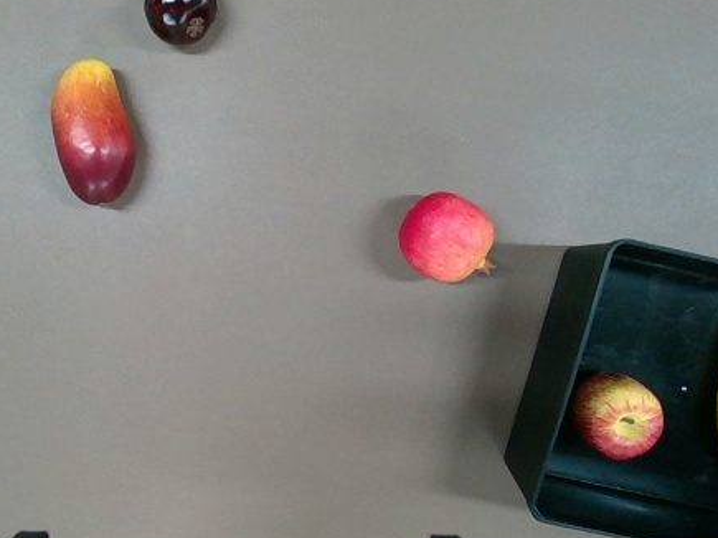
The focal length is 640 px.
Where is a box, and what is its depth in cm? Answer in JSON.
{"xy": [646, 311], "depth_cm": 60.3}
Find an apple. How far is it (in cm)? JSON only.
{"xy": [616, 410], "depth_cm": 55.0}
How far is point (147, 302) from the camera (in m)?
0.61
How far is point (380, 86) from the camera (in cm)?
57.4
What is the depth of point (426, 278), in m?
0.60
